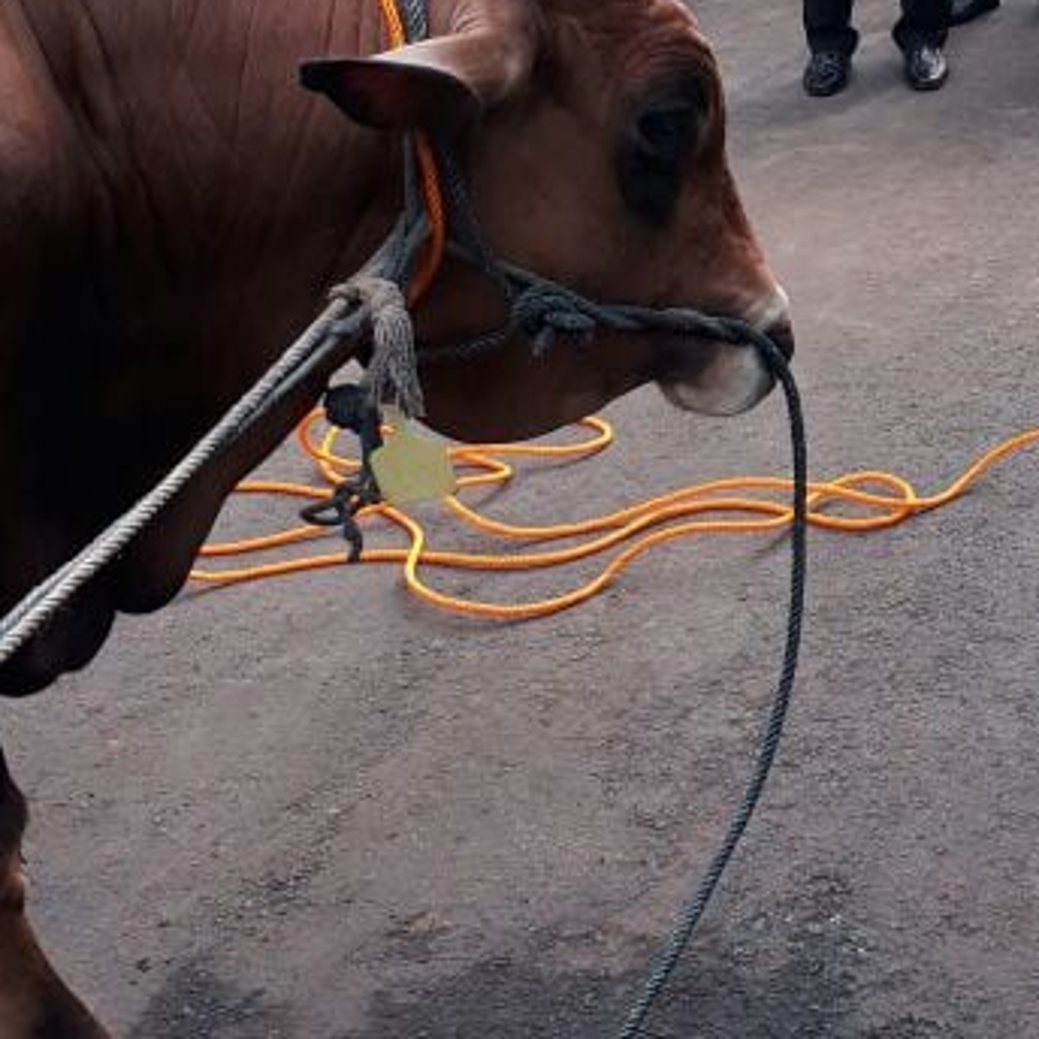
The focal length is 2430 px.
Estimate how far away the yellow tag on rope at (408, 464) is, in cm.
276.6
